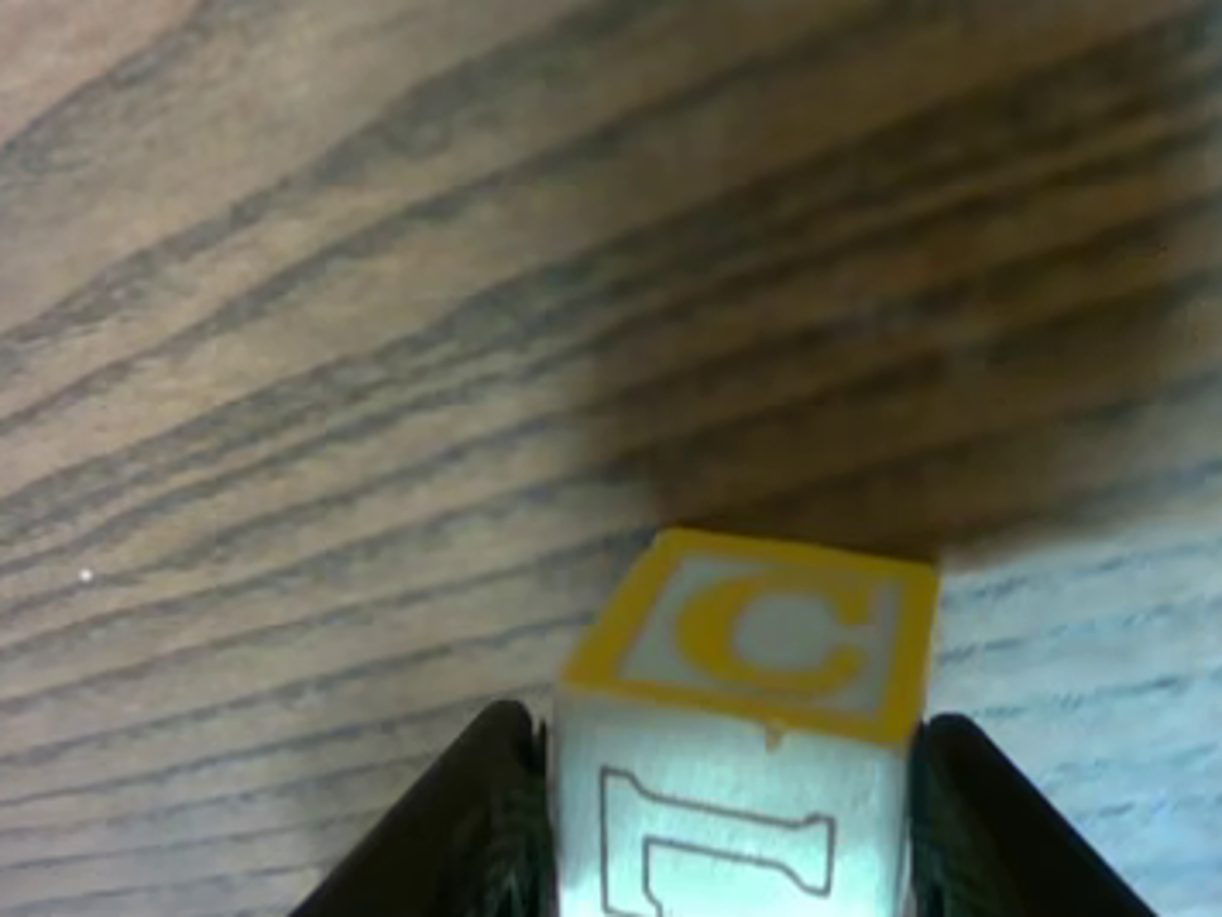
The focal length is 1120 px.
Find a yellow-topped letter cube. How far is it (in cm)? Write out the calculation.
Position in the image: (746, 671)
Opposite edges: (555, 743), (903, 782)
Apparent span = sqrt((903 - 555)^2 + (782 - 743)^2) = 350 px
Physical span ≈ 2.7 cm
Distance from the camera = focal length * physical span / apparent span = 1120 * 2.7 / 350 = 8.6 cm
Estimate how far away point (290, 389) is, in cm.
12.5
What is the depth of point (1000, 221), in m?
0.10
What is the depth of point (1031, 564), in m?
0.11
